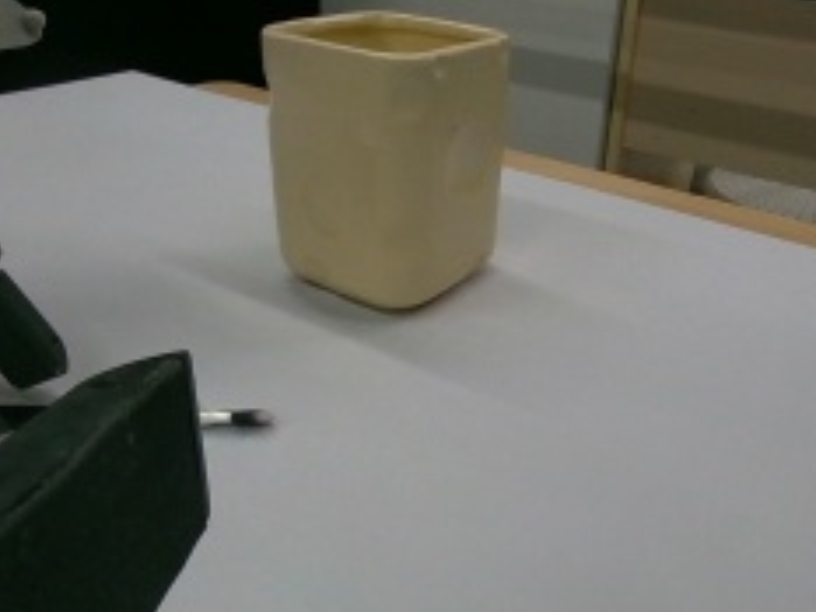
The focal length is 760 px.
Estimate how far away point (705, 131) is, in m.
1.49
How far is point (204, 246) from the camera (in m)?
0.38
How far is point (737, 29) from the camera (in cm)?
137.7
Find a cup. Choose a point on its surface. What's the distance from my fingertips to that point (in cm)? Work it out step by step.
Where the fingertips would meet: pixel (549, 375), depth ≈ 11.2 cm
Cup: pixel (390, 78), depth ≈ 27.3 cm
Forward = object depth - fingertip depth = 27.3 - 11.2 = 16.1 cm
Right of the fingertips ≈ -4.4 cm
Down from the fingertips ≈ -9.7 cm
Distance = sqrt(forward^2 + right^2 + down^2) = sqrt(16.1^2 + (-4.4)^2 + (-9.7)^2) = 19.3 cm
